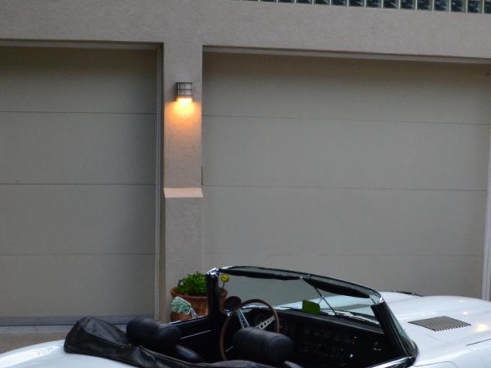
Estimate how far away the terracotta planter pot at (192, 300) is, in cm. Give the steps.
Endpoints: (170, 293), (208, 300)
Real size ≈ 33.8 cm
Apparent size = √((208 - 170)² + (300 - 293)²) = 39 px
Focal length ≈ 960 px
Distance = focal length · real size / apparent size = 960 · 33.8 / 39 = 832.0 cm
